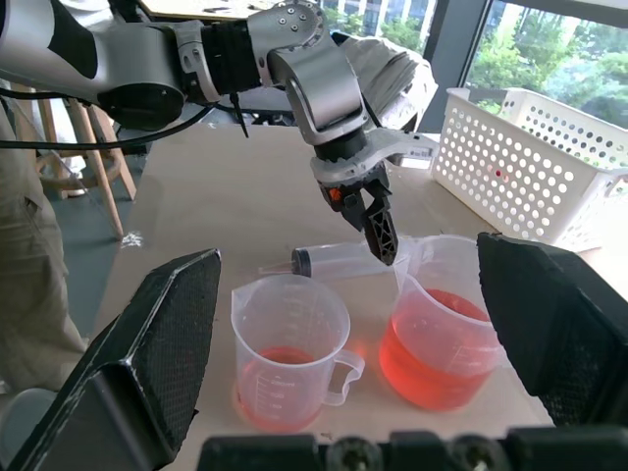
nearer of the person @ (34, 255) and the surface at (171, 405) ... The surface at (171, 405).
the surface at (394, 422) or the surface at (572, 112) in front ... The surface at (394, 422).
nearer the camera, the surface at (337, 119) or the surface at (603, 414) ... The surface at (603, 414).
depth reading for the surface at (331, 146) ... 13 inches.
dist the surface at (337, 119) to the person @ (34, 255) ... 27 inches.
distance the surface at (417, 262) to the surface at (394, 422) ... 5 inches.
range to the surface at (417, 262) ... 12 inches.
